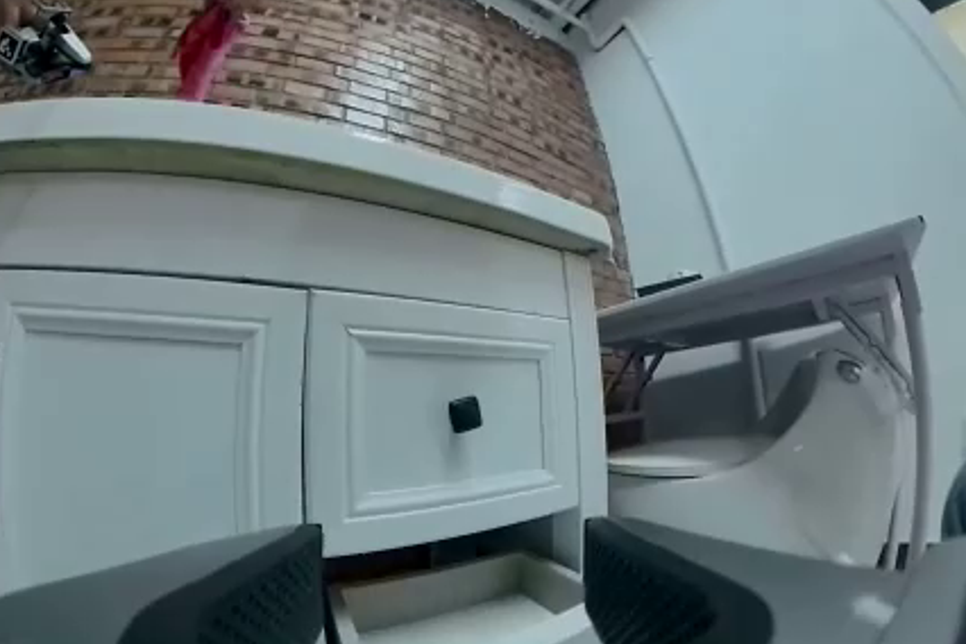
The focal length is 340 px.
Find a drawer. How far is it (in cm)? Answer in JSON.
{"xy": [397, 472], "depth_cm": 28.1}
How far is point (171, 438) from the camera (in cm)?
20.9
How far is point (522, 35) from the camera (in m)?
1.312
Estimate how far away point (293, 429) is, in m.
0.250
